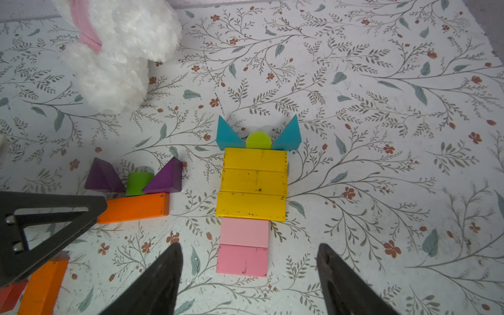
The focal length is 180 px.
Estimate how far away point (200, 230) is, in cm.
23.7
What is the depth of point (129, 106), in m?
0.26
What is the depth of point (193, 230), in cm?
23.7
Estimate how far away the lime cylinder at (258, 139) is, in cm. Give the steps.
True span ≈ 3.4 cm
Endpoints: (246, 139), (271, 140)
Apparent span = √((271 − 246)² + (140 − 139)²) = 25 px
Depth = focal length × true span ÷ apparent span = 180 × 3.4 ÷ 25 = 24.5 cm
